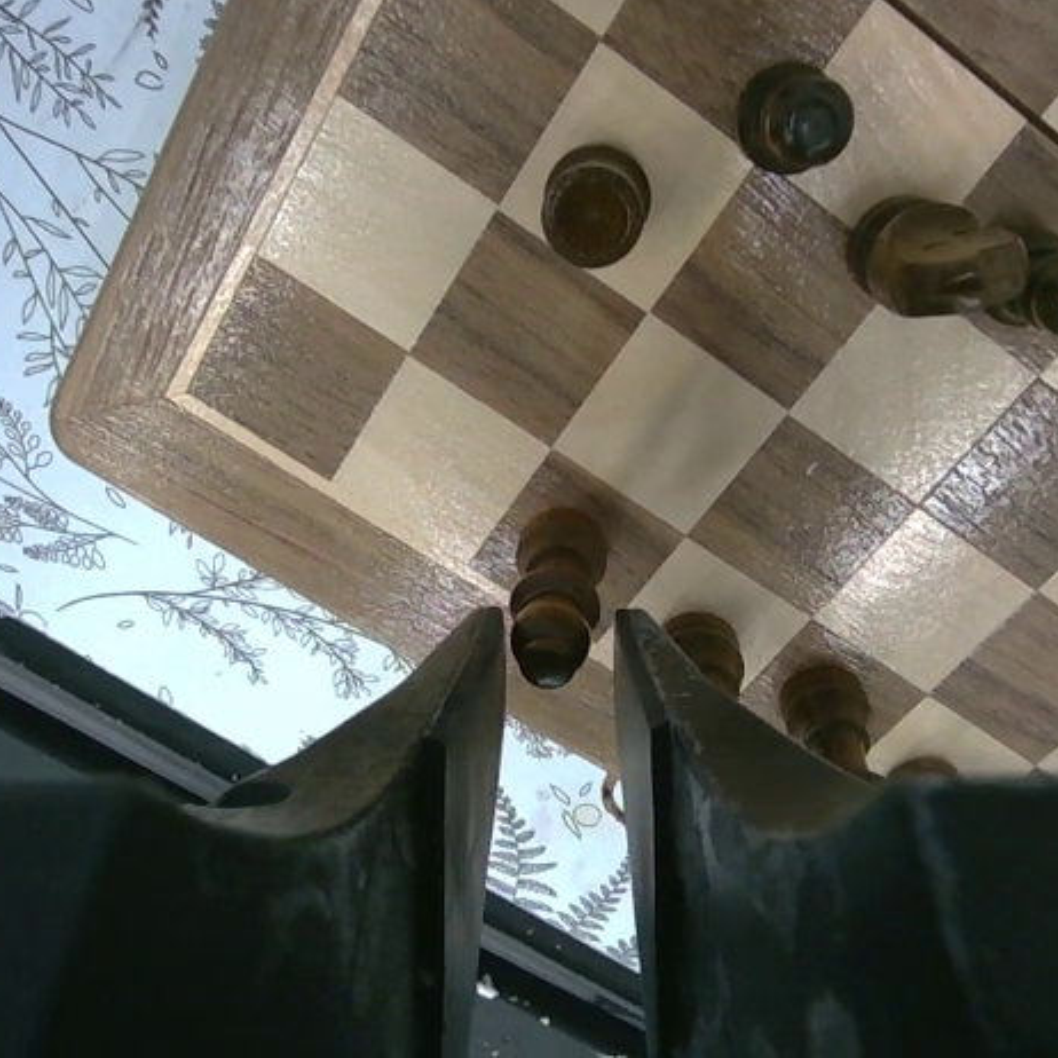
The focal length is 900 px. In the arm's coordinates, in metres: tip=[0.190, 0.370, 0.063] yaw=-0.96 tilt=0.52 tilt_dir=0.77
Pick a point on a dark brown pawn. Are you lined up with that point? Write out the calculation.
Dark brown pawn: pixel (562, 543)
Where the gripper would land: (552, 634)
Offset right in the picture ≈ 0.000 m
Offset up in the picture ≈ 0.009 m
Picture right, in the arm's axes = (cos(yaw), sin(yaw)) = (cos(-0.96), sin(-0.96)) = (0.574, -0.819)
Picture up, in the arm's axes = (-sin(yaw), cos(yaw)) = (0.819, 0.574)
Move = offset right * picture right + offset up * picture up = 0.000 * (0.574, -0.819) + 0.009 * (0.819, 0.574) = (0.007, 0.005) m
New position = tip + move = (0.190, 0.370) + (0.007, 0.005) = (0.197, 0.375) m
Length of the move = sqrt(0.007^2 + 0.005^2) = 0.009 m
Lined up (within 0.02 m)? 0.009 < 0.02, so yes
